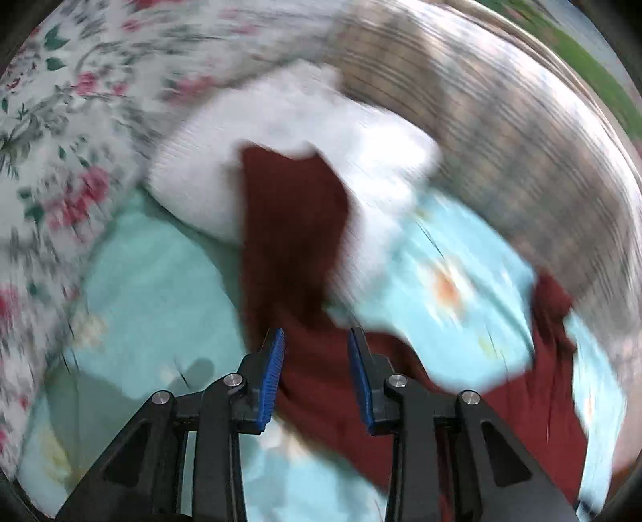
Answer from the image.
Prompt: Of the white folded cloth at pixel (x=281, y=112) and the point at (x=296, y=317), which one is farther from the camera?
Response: The white folded cloth at pixel (x=281, y=112)

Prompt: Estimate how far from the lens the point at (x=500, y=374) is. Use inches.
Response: About 9.6 inches

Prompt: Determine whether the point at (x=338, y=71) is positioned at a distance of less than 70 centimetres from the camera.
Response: Yes

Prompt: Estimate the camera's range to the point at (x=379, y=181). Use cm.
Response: About 23.6 centimetres

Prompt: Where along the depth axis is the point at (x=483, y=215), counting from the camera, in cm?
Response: About 38.9 centimetres

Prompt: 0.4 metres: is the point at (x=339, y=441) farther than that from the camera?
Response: No

